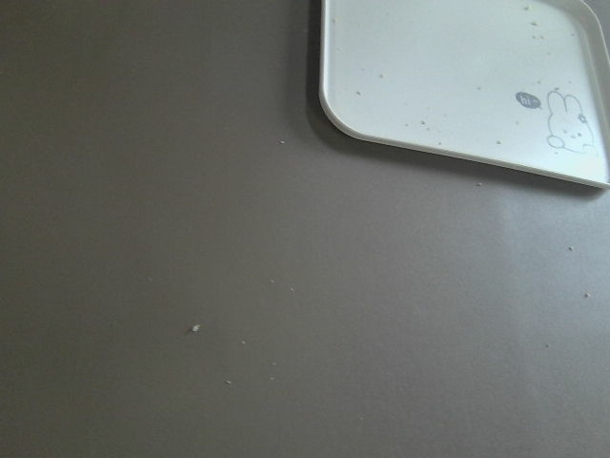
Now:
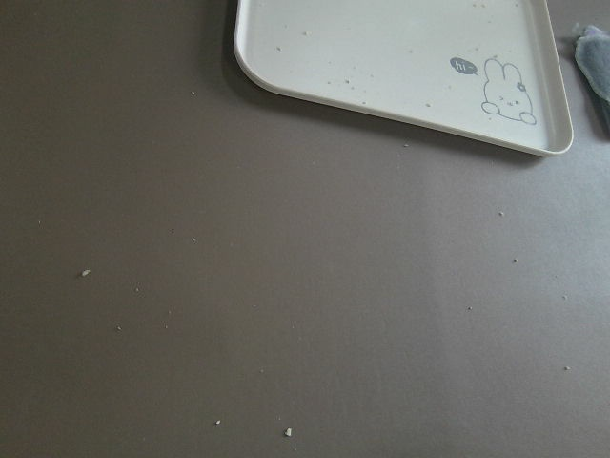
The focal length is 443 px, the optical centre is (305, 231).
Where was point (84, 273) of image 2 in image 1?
[194, 328]
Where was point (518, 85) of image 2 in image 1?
[580, 116]
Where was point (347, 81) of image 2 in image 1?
[423, 122]
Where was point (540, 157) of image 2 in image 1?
[604, 190]
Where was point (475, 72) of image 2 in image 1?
[539, 105]
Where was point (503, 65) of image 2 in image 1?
[564, 97]
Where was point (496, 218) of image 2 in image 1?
[566, 254]
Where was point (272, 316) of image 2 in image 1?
[369, 362]
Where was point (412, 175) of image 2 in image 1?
[487, 214]
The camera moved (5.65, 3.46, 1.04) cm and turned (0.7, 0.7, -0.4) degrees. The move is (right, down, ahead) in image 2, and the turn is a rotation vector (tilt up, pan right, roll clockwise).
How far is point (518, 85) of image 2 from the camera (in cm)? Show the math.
Same point in image 1: (580, 116)
Lens distortion: small
Corrected for the turn = (580, 116) rotated by (-0.7, -0.7, 0.4) degrees = (573, 124)
Parallax in x = 573 - 518 = 55 px
Pixels from centre = 573 - 305 = 268 px
Depth = (focal length × move right - pixels from centre × move ahead) / parallax = (443 × 5.65 - 268 × 1.04) / 55 = (2502.95 - 278.72) / 55 = 2224.23 / 55 = 40.4 cm
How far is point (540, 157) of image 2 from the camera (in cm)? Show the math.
Same point in image 1: (604, 190)
Lens distortion: small
Corrected for the turn = (604, 190) rotated by (-0.7, -0.7, 0.4) degrees = (596, 198)
Parallax in x = 596 - 540 = 56 px
Pixels from centre = 596 - 305 = 291 px
Depth = (focal length × move right - pixels from centre × move ahead) / parallax = (443 × 5.65 - 291 × 1.04) / 56 = (2502.95 - 302.64) / 56 = 2200.31 / 56 = 39.3 cm
